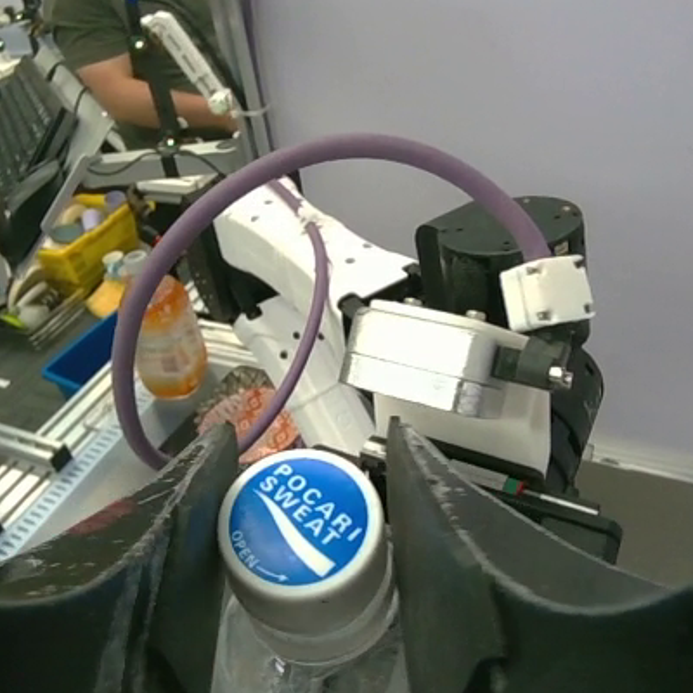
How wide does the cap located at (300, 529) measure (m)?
About 0.027 m.
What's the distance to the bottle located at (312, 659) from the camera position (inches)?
About 4.8 in.
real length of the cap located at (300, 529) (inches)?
About 1.5 in.
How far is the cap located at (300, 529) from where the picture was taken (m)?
About 0.114 m.
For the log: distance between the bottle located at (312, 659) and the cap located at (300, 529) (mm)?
About 28 mm.
